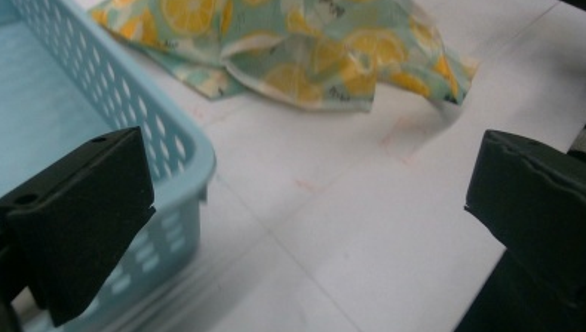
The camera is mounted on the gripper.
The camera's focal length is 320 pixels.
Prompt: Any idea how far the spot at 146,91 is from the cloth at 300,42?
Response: approx 136 mm

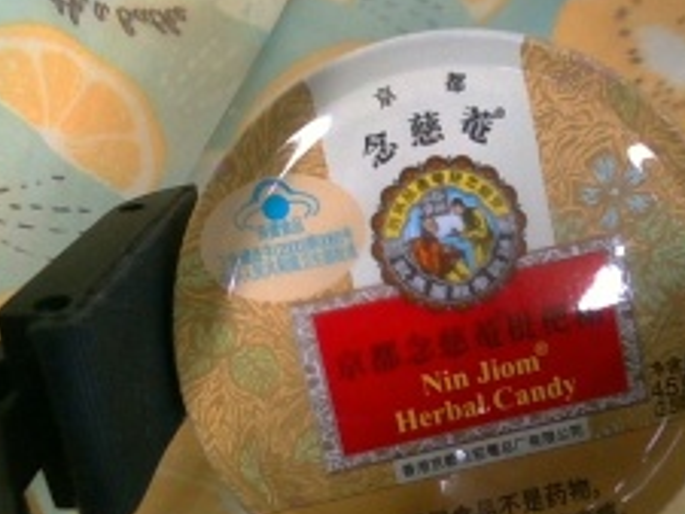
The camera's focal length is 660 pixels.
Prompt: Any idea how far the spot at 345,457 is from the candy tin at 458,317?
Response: approx 21 mm

